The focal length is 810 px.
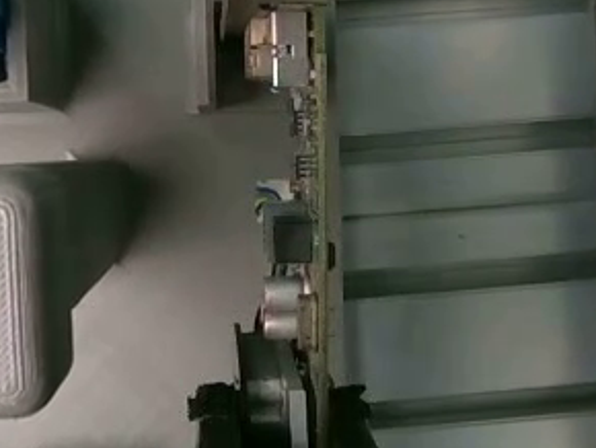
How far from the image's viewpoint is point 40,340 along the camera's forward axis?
9.2 centimetres

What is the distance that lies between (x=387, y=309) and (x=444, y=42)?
80mm

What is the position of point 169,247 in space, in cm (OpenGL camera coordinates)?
(-3.7, -0.7, -23.1)

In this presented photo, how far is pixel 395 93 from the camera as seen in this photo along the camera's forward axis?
0.237 meters

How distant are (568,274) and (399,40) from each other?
0.280ft

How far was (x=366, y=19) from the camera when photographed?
235mm

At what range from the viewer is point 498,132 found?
0.790ft

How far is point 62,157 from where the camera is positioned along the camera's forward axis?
0.744 ft

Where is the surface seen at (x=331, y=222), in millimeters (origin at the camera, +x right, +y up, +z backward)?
(6, 0, -152)

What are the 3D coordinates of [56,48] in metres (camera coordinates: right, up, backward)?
(-0.064, 0.047, -0.208)

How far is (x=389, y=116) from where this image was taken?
9.37 inches

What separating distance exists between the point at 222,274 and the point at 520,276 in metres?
0.088

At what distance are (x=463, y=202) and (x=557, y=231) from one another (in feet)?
0.097

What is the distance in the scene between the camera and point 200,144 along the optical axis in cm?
22.9

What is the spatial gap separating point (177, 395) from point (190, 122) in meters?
0.079

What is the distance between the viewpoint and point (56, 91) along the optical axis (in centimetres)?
21.3

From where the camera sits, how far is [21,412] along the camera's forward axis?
93 mm

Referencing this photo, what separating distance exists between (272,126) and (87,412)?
0.322ft
